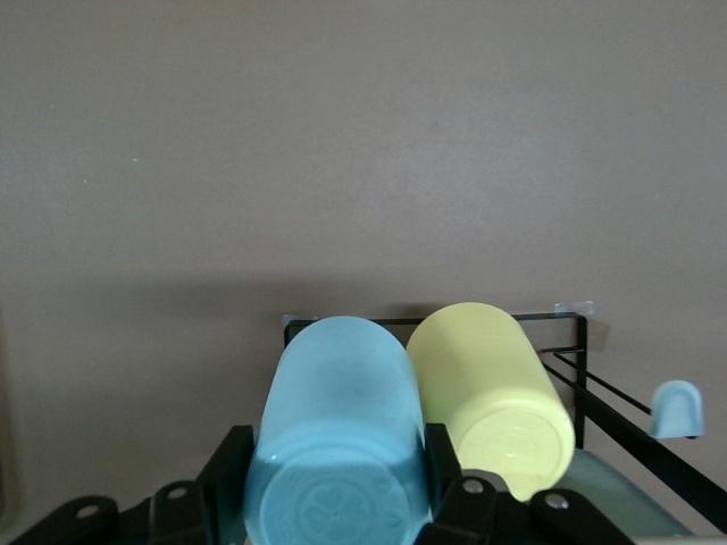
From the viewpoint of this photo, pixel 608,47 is 31.9 centimeters away.
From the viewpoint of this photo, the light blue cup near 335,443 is 12.4 centimeters away.
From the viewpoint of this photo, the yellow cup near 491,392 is 17.4 centimeters away.
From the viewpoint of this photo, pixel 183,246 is 32.8 centimeters away.
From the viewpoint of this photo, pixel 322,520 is 12.4 centimeters away.
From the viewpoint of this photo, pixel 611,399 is 35.3 centimeters away.
